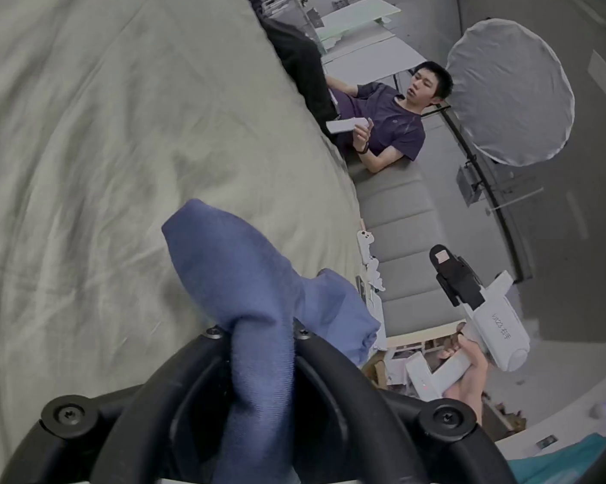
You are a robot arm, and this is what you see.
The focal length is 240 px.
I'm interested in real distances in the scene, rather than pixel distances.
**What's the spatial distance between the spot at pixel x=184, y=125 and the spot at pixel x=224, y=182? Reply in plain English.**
The Euclidean distance from the spot at pixel x=184, y=125 to the spot at pixel x=224, y=182 measures 7.7 cm.

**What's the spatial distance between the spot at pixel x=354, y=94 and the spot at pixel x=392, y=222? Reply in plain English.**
The Euclidean distance from the spot at pixel x=354, y=94 to the spot at pixel x=392, y=222 measures 65.9 cm.

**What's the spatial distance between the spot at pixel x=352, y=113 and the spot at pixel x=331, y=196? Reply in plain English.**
The Euclidean distance from the spot at pixel x=352, y=113 to the spot at pixel x=331, y=196 measures 58.6 cm.

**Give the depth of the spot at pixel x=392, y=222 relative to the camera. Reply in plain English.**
The image puts the spot at pixel x=392, y=222 at a depth of 108.9 cm.

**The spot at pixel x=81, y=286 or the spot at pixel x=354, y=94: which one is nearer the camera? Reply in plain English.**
Of the spot at pixel x=354, y=94 and the spot at pixel x=81, y=286, the one nearer the lens is the spot at pixel x=81, y=286.

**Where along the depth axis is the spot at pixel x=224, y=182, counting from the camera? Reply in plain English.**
The spot at pixel x=224, y=182 has a depth from the camera of 25.3 cm.

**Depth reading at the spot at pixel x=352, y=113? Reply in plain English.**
Looking through the camera, the spot at pixel x=352, y=113 is about 99.9 cm away.

